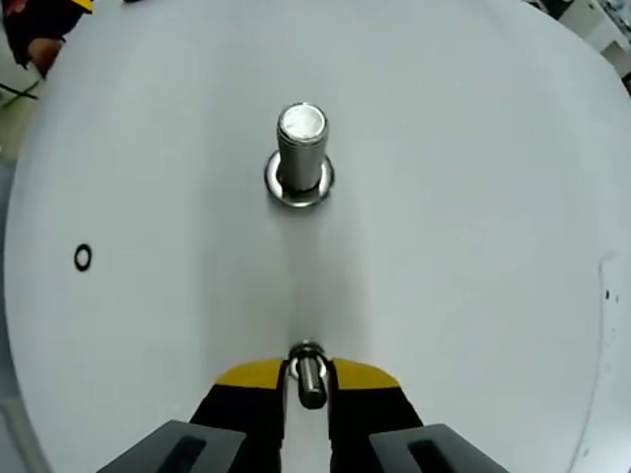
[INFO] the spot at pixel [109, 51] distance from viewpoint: 16.7 cm.
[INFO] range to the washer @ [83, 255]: 13.7 cm.
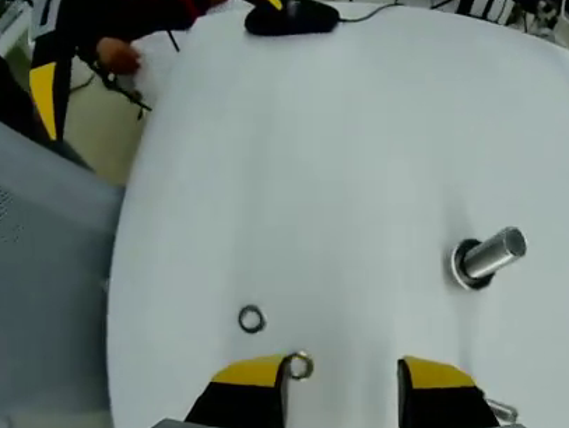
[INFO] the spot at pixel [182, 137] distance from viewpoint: 25.4 cm.
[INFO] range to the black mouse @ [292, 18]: 27.8 cm.
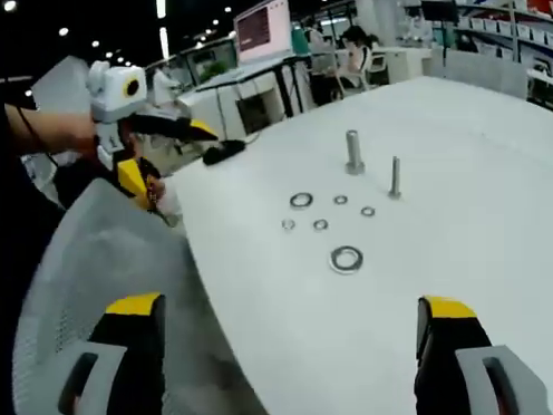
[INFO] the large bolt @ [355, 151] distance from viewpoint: 33.6 cm.
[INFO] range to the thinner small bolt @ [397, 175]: 27.0 cm.
